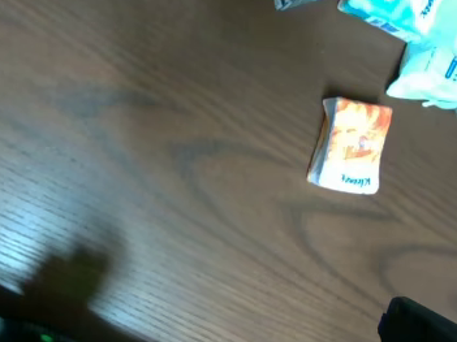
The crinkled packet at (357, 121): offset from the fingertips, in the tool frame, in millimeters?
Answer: Shift 145 mm right, 37 mm down and 247 mm forward.
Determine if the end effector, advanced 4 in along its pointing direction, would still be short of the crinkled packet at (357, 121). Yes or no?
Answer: Yes
